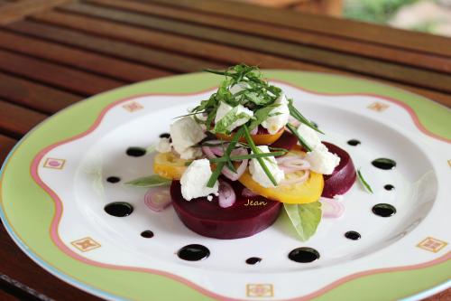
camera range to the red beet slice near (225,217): 0.61 m
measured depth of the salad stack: 0.62 m
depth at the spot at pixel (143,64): 0.87 m
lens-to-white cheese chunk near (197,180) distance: 0.62 m
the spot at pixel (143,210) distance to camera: 0.65 m
